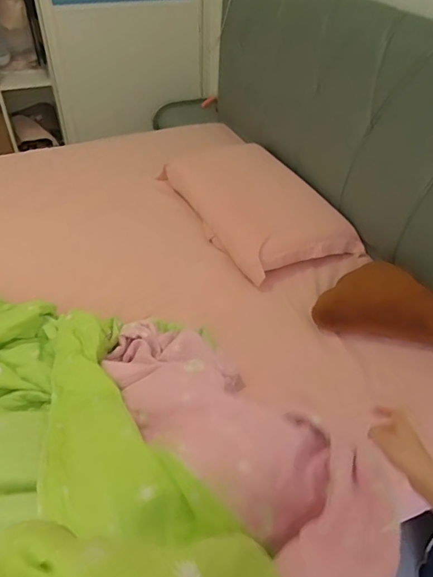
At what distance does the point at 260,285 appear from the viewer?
129.4 centimetres

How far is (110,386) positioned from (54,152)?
143.9 cm

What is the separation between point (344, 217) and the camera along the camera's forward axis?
1.48m

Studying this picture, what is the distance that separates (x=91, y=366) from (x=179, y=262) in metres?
0.44

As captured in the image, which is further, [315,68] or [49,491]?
[315,68]

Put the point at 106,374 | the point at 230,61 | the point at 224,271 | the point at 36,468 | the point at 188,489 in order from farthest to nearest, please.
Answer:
the point at 230,61
the point at 224,271
the point at 106,374
the point at 36,468
the point at 188,489

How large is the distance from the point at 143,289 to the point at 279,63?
45.54 inches

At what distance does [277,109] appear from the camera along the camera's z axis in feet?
6.35

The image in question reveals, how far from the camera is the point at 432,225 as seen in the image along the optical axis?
1709 mm

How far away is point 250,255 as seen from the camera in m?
1.30

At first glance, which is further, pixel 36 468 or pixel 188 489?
pixel 36 468

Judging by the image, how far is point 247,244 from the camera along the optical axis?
1.32 m

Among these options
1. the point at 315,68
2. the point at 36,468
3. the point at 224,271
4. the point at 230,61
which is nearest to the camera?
the point at 36,468

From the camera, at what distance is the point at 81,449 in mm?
753

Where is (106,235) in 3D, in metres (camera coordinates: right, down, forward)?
(-0.336, -0.163, 1.356)

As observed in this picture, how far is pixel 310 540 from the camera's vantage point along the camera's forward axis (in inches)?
24.57

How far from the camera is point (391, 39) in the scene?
48.15 inches

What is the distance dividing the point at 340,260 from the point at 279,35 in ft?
3.25

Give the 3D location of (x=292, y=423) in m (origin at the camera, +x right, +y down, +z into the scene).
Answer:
(0.119, 0.213, 0.701)

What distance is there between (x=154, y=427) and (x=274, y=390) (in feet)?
1.33

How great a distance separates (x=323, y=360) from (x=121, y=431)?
562 mm

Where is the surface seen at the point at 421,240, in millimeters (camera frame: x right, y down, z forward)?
(831, -196, 1799)

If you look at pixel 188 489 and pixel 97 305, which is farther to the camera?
pixel 97 305
